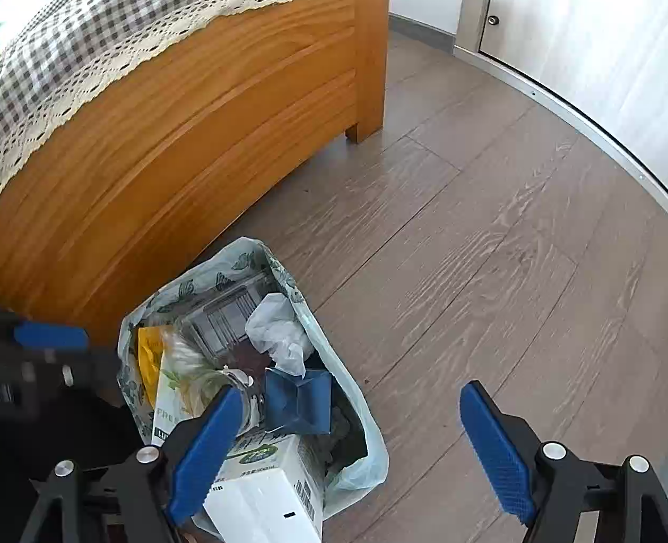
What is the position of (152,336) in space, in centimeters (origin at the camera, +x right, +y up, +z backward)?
(-19.2, -6.4, -30.2)

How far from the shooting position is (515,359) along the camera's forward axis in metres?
0.427

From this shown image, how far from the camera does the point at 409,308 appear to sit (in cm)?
47.8

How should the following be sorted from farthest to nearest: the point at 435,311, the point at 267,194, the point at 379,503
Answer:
the point at 267,194
the point at 435,311
the point at 379,503

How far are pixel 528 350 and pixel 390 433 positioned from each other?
0.247 metres

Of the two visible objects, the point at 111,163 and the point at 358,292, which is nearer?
the point at 111,163

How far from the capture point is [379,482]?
224mm

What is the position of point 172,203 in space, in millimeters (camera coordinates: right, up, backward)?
(-207, 90, -377)

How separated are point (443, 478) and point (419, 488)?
3.7 centimetres

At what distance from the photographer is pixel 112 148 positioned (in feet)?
0.850

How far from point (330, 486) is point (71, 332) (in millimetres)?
248

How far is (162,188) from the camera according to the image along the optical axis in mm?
349

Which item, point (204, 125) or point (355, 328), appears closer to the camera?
point (204, 125)

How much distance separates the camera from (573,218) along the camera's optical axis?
51.1 cm

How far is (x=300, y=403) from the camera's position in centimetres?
26.9

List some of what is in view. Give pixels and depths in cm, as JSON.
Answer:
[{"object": "white carton", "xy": [269, 500], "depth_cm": 17.8}, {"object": "blue box", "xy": [301, 397], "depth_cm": 26.9}, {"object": "pale green patterned trash bag", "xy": [338, 370], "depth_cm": 25.3}]

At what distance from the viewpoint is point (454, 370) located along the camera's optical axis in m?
0.434

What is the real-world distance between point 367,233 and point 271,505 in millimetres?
434
